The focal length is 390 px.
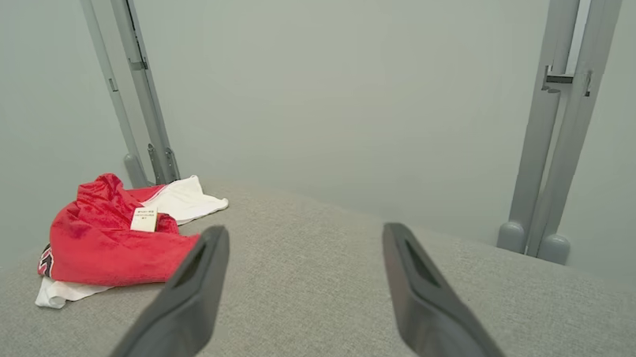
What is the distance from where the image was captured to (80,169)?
103.3 cm

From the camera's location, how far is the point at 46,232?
980 mm

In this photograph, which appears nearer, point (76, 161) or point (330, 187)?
point (330, 187)

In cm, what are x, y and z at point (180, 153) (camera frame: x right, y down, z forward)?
(-43.4, -7.9, 120.7)

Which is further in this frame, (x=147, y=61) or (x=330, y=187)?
(x=147, y=61)

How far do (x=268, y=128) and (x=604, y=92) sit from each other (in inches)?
25.33

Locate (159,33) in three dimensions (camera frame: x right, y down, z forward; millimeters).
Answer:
(-424, -389, 1039)

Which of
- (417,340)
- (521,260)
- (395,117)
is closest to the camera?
(417,340)

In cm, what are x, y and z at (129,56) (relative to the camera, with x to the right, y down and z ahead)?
(-53.8, -34.8, 109.1)

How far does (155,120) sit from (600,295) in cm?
117.4

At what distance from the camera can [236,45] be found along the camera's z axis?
90.5 centimetres

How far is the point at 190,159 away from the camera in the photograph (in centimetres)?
118.7

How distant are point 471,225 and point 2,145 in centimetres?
106.4

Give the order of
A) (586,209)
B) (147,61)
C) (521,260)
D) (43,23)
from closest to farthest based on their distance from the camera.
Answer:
(521,260) → (586,209) → (43,23) → (147,61)

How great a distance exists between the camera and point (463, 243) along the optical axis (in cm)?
44.8

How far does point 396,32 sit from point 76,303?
0.623 m

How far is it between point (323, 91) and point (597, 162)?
48.6 cm

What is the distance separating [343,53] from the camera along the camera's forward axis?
76.2cm

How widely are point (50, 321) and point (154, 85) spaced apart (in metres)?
0.920

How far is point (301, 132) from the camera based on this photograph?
35.28 inches

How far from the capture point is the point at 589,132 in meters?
0.581

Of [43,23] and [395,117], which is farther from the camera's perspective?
[43,23]

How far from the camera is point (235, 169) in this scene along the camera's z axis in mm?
1079
